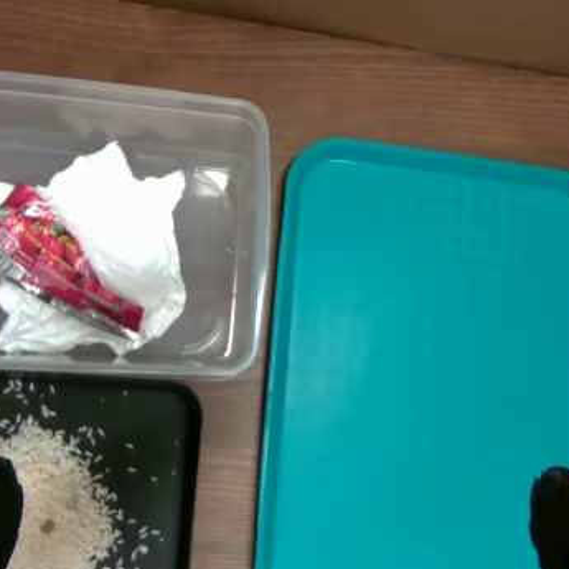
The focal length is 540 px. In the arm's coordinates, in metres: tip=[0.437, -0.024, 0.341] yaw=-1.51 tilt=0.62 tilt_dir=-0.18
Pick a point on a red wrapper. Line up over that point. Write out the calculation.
Red wrapper: at (22, 241)
Spot straight below the gripper: (202, 400)
Gap right in the picture ≈ -0.132 m
Gap up in the picture ≈ 0.111 m
Picture right, in the arm's axes = (cos(yaw), sin(yaw)) = (cos(-1.51), sin(-1.51)) = (0.061, -0.998)
Picture up, in the arm's axes = (-sin(yaw), cos(yaw)) = (0.998, 0.061)
Move = gap right · picture right + gap up · picture up = -0.132 · (0.061, -0.998) + 0.111 · (0.998, 0.061) = (0.103, 0.139) m
New position = tip + move = (0.437, -0.024) + (0.103, 0.139) = (0.540, 0.115) m
Distance to move = √(0.103² + 0.139²) = 0.173 m
Lined up before moving (within 0.02 m)? 0.173 ≥ 0.02, so no
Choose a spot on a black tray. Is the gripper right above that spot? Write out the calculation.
Black tray: at (147, 411)
Spot straight below the gripper: (202, 400)
Gap right in the picture ≈ -0.043 m
Gap up in the picture ≈ -0.009 m
Picture right, in the arm's axes = (cos(yaw), sin(yaw)) = (cos(-1.51), sin(-1.51)) = (0.061, -0.998)
Picture up, in the arm's axes = (-sin(yaw), cos(yaw)) = (0.998, 0.061)
Move = gap right · picture right + gap up · picture up = -0.043 · (0.061, -0.998) + (-0.009) · (0.998, 0.061) = (-0.012, 0.042) m
New position = tip + move = (0.437, -0.024) + (-0.012, 0.042) = (0.425, 0.018) m
Distance to move = √((-0.012)² + 0.042²) = 0.044 m
Lined up (within 0.02 m)? 0.044 ≥ 0.02, so no
